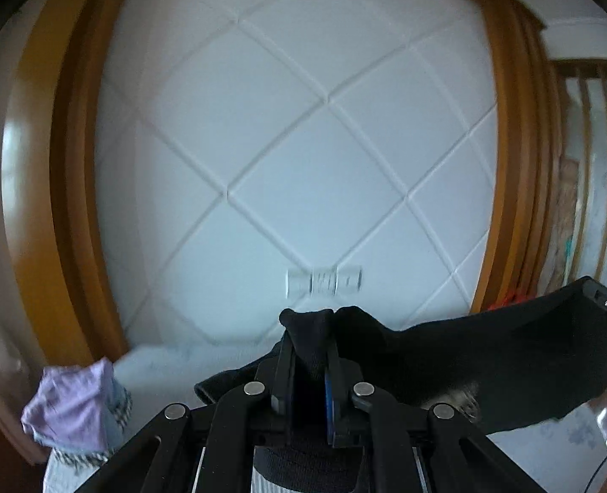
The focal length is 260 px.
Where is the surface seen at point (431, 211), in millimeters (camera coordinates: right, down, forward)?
(478, -141, 900)

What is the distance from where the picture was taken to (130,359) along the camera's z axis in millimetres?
589

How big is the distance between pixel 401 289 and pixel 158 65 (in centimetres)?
118.7

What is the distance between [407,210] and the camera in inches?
34.61

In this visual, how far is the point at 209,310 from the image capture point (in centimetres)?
82.7

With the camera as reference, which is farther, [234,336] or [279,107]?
[234,336]

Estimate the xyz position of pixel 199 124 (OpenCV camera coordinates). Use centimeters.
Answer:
(-30.9, -36.9, 67.6)

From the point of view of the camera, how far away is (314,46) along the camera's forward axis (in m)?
0.668

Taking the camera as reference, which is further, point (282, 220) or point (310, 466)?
point (282, 220)

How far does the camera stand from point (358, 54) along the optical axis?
694 mm

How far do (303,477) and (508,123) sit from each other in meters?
1.280

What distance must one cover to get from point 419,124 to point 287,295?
76.9 cm

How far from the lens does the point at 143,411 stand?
42.8cm

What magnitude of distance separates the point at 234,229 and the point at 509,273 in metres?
1.169

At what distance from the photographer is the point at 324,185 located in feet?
2.626

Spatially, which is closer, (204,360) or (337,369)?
(337,369)

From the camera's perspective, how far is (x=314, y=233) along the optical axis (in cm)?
83.4

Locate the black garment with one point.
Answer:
(495,368)

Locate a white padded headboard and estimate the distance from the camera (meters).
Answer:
(304, 164), 0.772 meters
